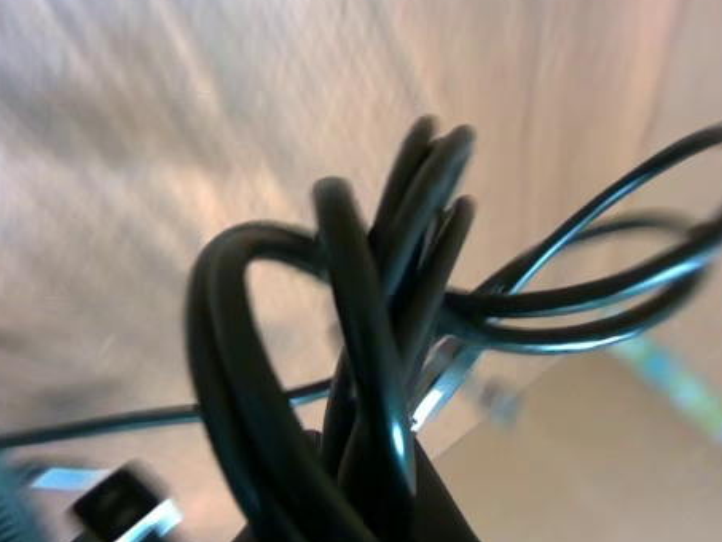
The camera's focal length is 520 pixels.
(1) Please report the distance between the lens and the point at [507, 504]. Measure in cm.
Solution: 77.2 cm
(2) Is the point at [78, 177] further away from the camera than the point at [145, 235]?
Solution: no
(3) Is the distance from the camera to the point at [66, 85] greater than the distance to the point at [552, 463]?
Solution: no
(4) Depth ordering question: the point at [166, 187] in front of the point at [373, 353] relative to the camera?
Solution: no
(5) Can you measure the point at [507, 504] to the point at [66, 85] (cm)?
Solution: 78.0 cm
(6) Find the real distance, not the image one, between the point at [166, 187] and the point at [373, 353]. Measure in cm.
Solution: 24.4 cm
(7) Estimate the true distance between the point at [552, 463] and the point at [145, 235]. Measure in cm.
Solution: 71.9 cm
